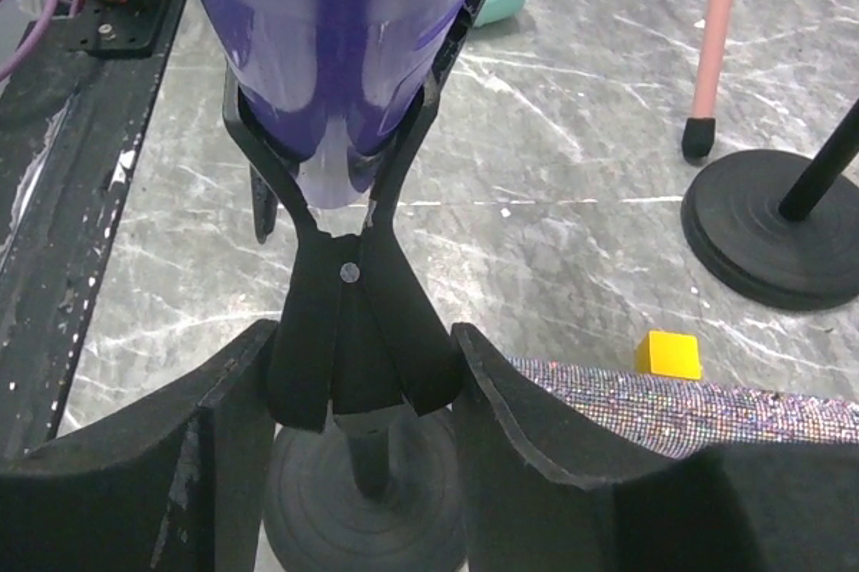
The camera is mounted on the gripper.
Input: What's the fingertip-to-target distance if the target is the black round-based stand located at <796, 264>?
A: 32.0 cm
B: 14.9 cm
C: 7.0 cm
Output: A: 32.0 cm
